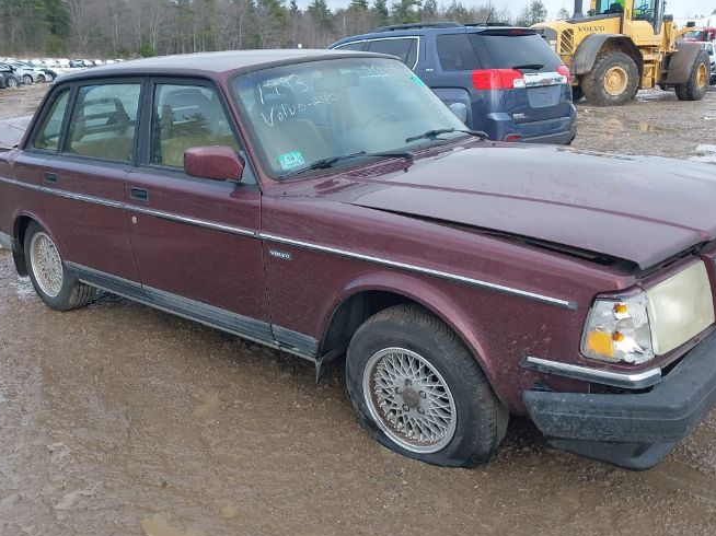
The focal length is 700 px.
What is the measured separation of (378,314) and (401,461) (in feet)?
2.22

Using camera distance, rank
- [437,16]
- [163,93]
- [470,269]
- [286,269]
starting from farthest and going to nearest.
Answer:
[437,16] → [163,93] → [286,269] → [470,269]

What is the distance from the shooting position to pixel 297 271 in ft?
10.6

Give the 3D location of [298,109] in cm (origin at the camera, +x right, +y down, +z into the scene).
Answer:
(-31, -82, 361)

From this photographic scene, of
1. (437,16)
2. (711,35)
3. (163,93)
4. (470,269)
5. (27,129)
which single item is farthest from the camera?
(437,16)

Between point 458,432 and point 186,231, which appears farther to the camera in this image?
point 186,231

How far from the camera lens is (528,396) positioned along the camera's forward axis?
8.38 ft

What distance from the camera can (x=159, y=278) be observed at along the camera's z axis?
403cm

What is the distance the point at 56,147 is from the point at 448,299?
10.6ft

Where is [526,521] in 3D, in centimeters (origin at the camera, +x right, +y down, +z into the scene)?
(66, 99, 273)

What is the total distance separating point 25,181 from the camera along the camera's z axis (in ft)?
16.0

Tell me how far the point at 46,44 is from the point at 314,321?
274 ft

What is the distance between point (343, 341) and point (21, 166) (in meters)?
2.96

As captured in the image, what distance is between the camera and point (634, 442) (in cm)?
245

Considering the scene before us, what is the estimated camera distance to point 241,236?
343cm

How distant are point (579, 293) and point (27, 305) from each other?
4.45 m

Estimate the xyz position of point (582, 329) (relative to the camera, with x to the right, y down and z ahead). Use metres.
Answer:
(0.78, 0.21, 2.40)

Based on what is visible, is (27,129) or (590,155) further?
(27,129)

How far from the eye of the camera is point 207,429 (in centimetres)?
349

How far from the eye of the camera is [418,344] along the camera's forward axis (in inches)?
113

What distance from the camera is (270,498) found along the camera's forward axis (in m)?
2.94

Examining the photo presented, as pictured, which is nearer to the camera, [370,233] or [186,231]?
[370,233]

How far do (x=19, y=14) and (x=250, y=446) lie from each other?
87.0m
